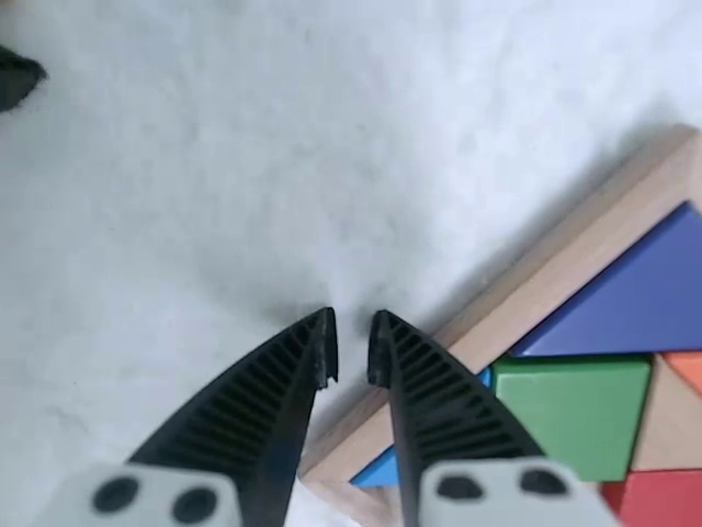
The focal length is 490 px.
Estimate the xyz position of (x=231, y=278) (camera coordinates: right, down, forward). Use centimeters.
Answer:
(-3.2, 0.3, 12.0)

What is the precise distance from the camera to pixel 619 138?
110 mm

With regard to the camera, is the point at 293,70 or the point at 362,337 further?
the point at 362,337

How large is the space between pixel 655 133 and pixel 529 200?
0.098ft

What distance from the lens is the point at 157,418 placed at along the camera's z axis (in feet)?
0.444

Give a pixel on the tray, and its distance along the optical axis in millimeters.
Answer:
[548, 283], 108 millimeters

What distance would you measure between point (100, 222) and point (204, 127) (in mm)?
34

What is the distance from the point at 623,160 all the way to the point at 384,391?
0.253 ft

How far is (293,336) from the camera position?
0.364 feet

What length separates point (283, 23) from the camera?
0.328 feet

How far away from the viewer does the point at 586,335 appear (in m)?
0.110

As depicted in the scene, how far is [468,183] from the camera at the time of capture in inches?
4.44

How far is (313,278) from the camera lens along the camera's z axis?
121 millimetres

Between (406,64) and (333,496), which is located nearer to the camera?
(406,64)

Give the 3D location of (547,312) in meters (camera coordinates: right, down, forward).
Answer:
(0.041, 0.011, 0.109)

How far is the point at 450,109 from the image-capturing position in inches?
4.20

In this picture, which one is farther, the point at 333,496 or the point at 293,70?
the point at 333,496
